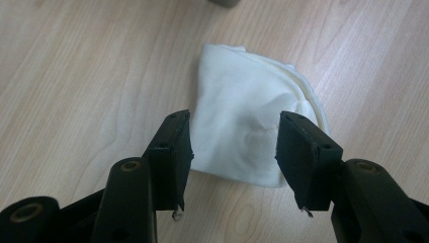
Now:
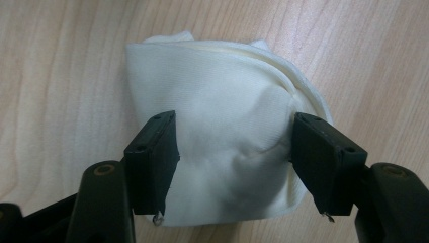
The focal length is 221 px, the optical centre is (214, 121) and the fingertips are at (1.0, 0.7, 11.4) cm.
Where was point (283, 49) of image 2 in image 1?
[306, 60]
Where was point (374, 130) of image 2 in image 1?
[375, 125]
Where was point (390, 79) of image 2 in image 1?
[389, 86]
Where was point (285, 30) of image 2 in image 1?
[307, 47]
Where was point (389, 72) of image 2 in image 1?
[388, 81]
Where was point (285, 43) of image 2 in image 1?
[307, 56]
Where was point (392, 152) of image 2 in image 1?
[389, 143]
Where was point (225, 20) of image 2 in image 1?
[264, 39]
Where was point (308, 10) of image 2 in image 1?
[325, 34]
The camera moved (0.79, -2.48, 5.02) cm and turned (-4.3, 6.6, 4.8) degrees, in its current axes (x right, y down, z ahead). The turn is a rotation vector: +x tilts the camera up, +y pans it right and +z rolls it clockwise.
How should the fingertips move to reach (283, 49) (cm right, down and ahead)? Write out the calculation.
In image 1: (306, 60)
Lens distortion: small, but there's too little parallax to triangulate reliably
Depth ≈ 12.2 cm
Right of the camera = (x - centre x) · depth / focal length = (283 - 214) · 12.2 / 221 = 3.8 cm
Down from the camera = (y - centre y) · depth / focal length = (49 - 121) · 12.2 / 221 = -4.0 cm
Offset = (right, down, depth) - fingertips = (3.8, -4.0, 12.2) - (1.0, 0.7, 11.4) = (2.8, -4.7, 0.8) cm
Would the fingertips close on that exact spot? no
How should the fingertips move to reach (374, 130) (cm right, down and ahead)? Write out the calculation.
In image 1: (375, 125)
Lens distortion: small
With the camera's turn undone = (375, 125) rotated by (4.3, -6.6, -4.8) degrees = (339, 97)
Parallax in x = 339 - 374 = -35 px
Pixels from centre = 339 - 214 = 125 px
Depth = (focal length · move right - pixels from centre · move ahead) / parallax = (221 · 0.79 - 125 · 5.02) / (-35) = (174.59 - 627.5) / (-35) = -452.91 / (-35) = 12.9 cm
Right of the camera ≈ 9.5 cm
Down from the camera ≈ 0.5 cm
Offset = (right, down, depth) - fingertips = (9.5, 0.5, 12.9) - (1.0, 0.7, 11.4) = (8.5, -0.2, 1.5) cm
Would the fingertips close on that exact spot? no
